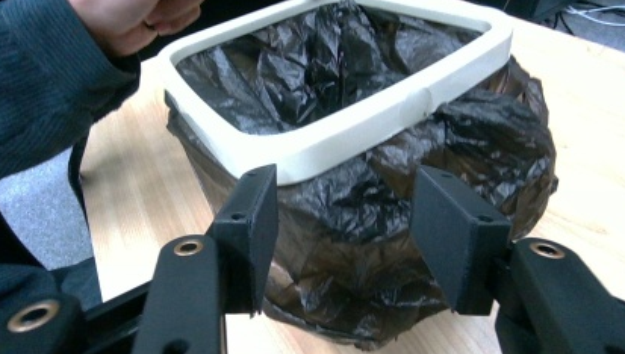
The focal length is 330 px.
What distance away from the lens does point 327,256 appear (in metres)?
0.13

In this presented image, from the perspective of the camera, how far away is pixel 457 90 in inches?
5.95

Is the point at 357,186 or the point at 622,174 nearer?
the point at 357,186

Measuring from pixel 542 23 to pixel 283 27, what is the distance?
181.9 cm

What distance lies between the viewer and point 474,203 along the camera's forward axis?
77mm

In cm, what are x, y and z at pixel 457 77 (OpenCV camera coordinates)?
(6.6, -4.5, 14.9)

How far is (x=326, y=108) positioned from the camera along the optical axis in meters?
0.24

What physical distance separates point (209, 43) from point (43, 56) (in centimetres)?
11.8

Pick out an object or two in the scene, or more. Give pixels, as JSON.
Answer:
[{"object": "bulging bag", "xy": [386, 223]}]

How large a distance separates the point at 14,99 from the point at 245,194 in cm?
25.1

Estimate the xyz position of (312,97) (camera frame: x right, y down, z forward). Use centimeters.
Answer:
(0.0, -5.6, 23.3)

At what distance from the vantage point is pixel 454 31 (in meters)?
0.19

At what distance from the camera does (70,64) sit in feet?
0.76

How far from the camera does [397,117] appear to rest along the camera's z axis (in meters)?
0.14

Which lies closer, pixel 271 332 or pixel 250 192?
pixel 250 192

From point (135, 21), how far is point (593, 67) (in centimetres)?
46.9

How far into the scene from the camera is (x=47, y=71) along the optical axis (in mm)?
230
